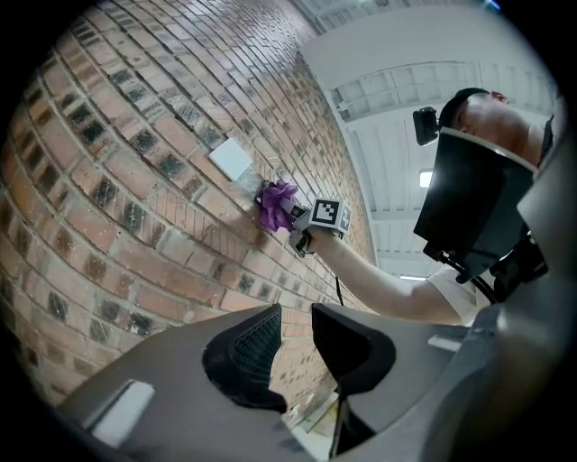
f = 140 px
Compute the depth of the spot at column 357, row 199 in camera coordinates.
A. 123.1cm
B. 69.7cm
A
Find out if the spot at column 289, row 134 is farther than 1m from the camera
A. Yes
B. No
B
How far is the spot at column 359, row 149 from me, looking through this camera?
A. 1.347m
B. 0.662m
A
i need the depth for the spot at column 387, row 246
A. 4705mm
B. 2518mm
B
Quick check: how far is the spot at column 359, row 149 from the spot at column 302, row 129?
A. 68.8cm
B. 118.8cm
B
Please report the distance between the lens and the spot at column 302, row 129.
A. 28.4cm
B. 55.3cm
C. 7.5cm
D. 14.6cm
B
